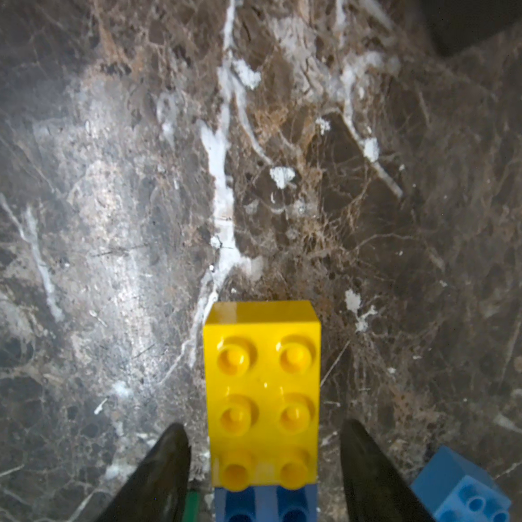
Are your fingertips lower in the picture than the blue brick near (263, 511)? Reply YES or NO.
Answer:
NO
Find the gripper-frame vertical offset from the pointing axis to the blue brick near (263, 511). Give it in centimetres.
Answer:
Down 1.2 centimetres
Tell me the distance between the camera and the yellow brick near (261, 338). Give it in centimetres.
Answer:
8.1 centimetres
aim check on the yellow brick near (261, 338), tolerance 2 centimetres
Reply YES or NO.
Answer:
NO
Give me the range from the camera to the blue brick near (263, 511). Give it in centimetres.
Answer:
8.9 centimetres
